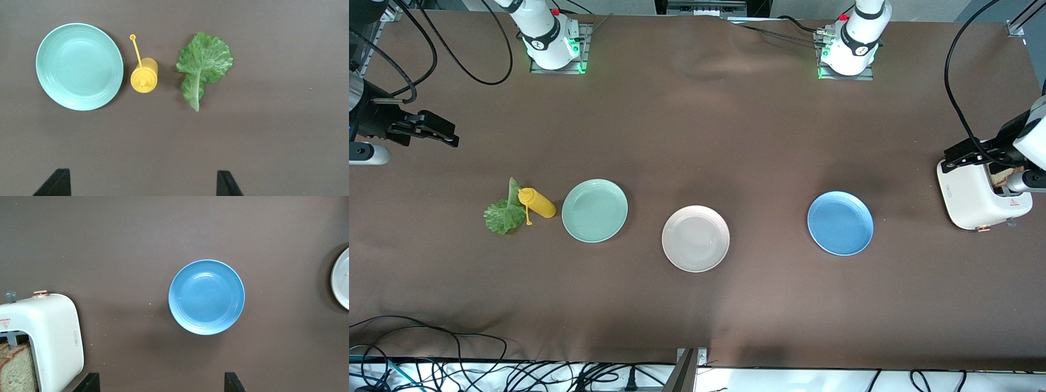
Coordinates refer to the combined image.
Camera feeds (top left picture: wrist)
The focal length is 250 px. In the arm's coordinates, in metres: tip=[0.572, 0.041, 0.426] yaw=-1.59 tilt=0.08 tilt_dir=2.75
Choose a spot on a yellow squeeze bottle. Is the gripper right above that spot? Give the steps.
Yellow squeeze bottle: at (143, 76)
Where the gripper would land: (161, 76)
Offset right in the picture ≈ -0.027 m
Offset up in the picture ≈ 0.023 m
Picture right, in the arm's axes = (cos(yaw), sin(yaw)) = (cos(-1.59), sin(-1.59)) = (-0.019, -1.000)
Picture up, in the arm's axes = (-sin(yaw), cos(yaw)) = (1.000, -0.019)
Move = offset right * picture right + offset up * picture up = -0.027 * (-0.019, -1.000) + 0.023 * (1.000, -0.019) = (0.024, 0.027) m
Target = tip + move = (0.572, 0.041) + (0.024, 0.027) = (0.596, 0.068) m
Distance to move = sqrt(0.024^2 + 0.027^2) = 0.036 m
Lined up (within 0.02 m)? 0.036 >= 0.02, so no
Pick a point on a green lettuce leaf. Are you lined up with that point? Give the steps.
Green lettuce leaf: at (203, 63)
Where the gripper would land: (161, 76)
Offset right in the picture ≈ 0.094 m
Offset up in the picture ≈ 0.032 m
Picture right, in the arm's axes = (cos(yaw), sin(yaw)) = (cos(-1.59), sin(-1.59)) = (-0.019, -1.000)
Picture up, in the arm's axes = (-sin(yaw), cos(yaw)) = (1.000, -0.019)
Move = offset right * picture right + offset up * picture up = 0.094 * (-0.019, -1.000) + 0.032 * (1.000, -0.019) = (0.030, -0.095) m
Target = tip + move = (0.572, 0.041) + (0.030, -0.095) = (0.602, -0.054) m
Distance to move = sqrt(0.030^2 + (-0.095)^2) = 0.100 m
Lined up (within 0.02 m)? 0.100 >= 0.02, so no
